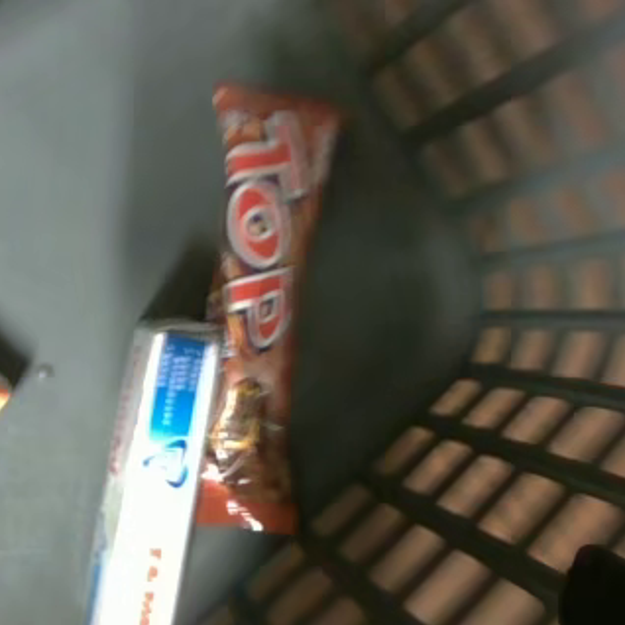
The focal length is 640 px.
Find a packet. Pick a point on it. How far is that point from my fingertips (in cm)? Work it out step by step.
Where the fingertips would meet: pixel (258, 581), depth ≈ 9.5 cm
Packet: pixel (280, 128), depth ≈ 25.7 cm
Forward = object depth - fingertip depth = 25.7 - 9.5 = 16.2 cm
Right of the fingertips ≈ 0.7 cm
Down from the fingertips ≈ -12.5 cm
Total distance = √(forward² + right² + down²) = √(16.2² + 0.7² + (-12.5)²) = 20.5 cm
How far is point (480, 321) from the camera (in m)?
0.299
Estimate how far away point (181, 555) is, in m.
0.216
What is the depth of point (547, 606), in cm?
17.4
